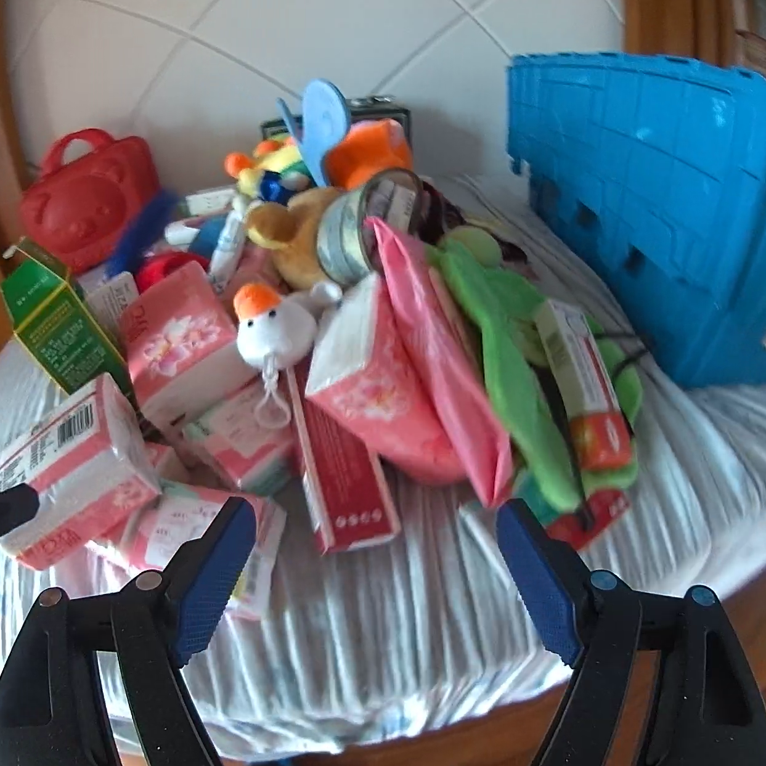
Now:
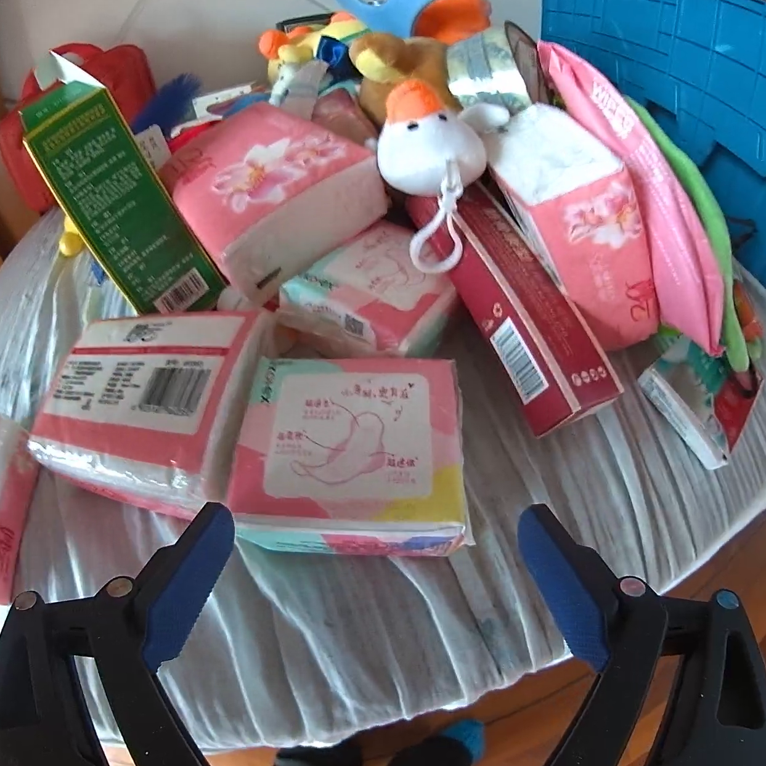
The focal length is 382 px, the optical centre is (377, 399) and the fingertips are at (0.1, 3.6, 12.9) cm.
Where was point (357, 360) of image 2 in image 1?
[208, 490]
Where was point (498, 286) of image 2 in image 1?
[302, 445]
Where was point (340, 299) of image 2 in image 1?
[211, 444]
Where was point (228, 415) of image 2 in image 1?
[138, 512]
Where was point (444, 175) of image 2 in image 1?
[263, 367]
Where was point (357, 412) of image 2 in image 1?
[196, 525]
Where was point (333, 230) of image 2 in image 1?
[219, 387]
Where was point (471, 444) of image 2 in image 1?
[295, 551]
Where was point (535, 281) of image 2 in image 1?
[339, 440]
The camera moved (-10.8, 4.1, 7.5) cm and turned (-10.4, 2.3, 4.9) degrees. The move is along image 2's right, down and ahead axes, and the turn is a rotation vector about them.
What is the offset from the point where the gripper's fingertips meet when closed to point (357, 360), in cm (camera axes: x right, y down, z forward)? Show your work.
In image 1: (208, 490)
Lens distortion: too large to triangulate
Estimated depth ≈ 14.9 cm
Right of the camera = (x - centre x) · depth / focal length = (357 - 377) · 14.9 / 382 = -0.8 cm
Down from the camera = (y - centre y) · depth / focal length = (360 - 399) · 14.9 / 382 = -1.5 cm
Offset = (right, down, depth) - fingertips = (-0.8, -1.5, 14.9) - (0.1, 3.6, 12.9) = (-0.9, -5.1, 2.0) cm
Between the fingers? no
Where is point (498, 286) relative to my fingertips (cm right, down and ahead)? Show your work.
In image 1: (302, 445)
Lens distortion: small
Without the rotation = (302, 445) rotated by (10.4, -2.3, -4.9) degrees = (288, 382)
Disparity in x = 288 - 498 = -210 px
Pixels from centre = 288 - 377 = -89 px
Depth = (focal length · move right - pixels from centre · move ahead) / disparity = (382 · (-10.8) - (-89) · 7.5) / (-210) = (-4125.6 - (-667.5)) / (-210) = -3458.1 / (-210) = 16.5 cm
Right of the camera ≈ 5.6 cm
Down from the camera ≈ -5.2 cm
Offset = (right, down, depth) - fingertips = (5.6, -5.2, 16.5) - (0.1, 3.6, 12.9) = (5.5, -8.8, 3.6) cm
Between the fingers? no
